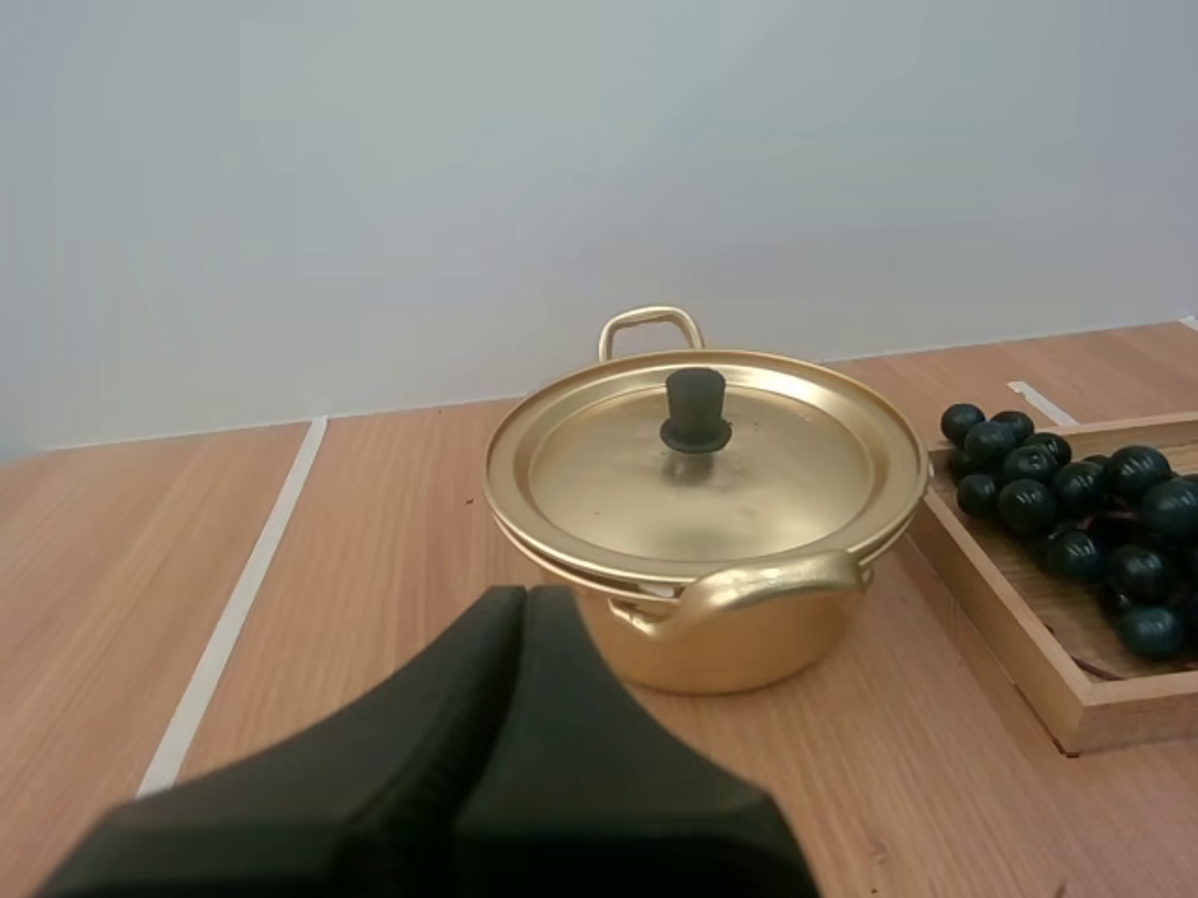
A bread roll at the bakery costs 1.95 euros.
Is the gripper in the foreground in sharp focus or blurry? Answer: Blurry
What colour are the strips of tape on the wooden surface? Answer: White
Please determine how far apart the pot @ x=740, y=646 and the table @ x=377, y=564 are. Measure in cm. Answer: 19.4
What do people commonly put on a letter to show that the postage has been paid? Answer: A stamp
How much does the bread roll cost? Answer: 1.95 euros
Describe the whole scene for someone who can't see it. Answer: A lidded golden pot with two handles sits on a wooden surface in front of a plain pale wall. To its right is a shallow wooden tray holding a bunch of dark, shiny round objects like grapes. Strips of white tape mark the surface, and a dark gripper reaches in from the bottom of the view.
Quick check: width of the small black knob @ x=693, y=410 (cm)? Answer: 2.0
